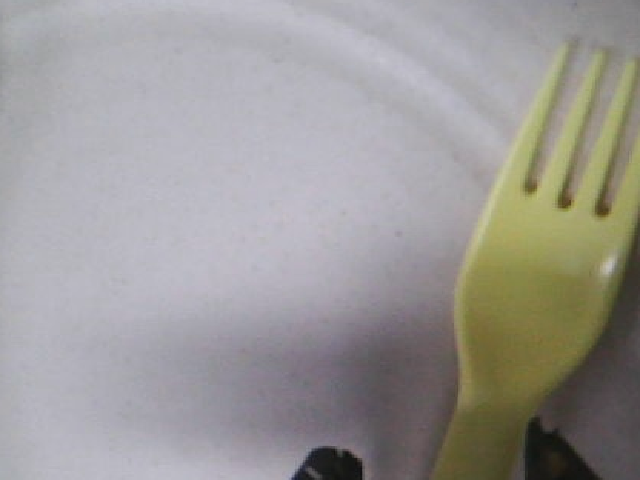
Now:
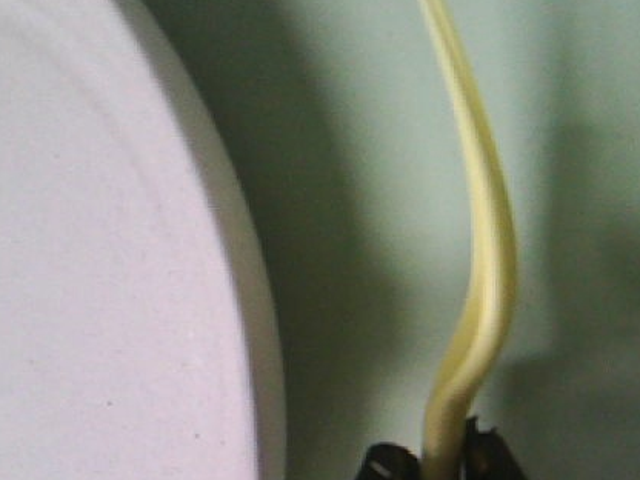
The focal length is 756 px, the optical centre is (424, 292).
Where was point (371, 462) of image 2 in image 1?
on the gripper
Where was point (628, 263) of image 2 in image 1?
out of view
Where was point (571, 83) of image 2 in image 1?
out of view
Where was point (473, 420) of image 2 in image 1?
on the gripper
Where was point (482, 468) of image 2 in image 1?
on the gripper
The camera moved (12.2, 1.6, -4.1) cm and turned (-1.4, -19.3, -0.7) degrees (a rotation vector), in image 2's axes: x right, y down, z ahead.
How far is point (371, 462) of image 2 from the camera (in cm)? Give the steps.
Same point in image 1: it moves with the camera, so can't triangulate
Depth by eye ≈ 10.4 cm
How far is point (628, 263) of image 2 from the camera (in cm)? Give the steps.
Same point in image 1: out of view, so can't triangulate
Depth by eye ≈ 12.1 cm
